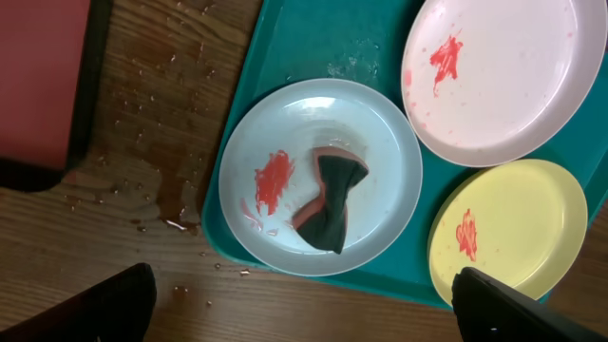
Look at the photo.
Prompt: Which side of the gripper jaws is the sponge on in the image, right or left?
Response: right

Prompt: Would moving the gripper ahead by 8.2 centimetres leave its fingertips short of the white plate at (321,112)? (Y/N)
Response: Y

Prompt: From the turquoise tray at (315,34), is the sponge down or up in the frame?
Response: down

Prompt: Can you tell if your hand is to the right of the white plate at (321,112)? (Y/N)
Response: N

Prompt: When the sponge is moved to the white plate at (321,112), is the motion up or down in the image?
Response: up

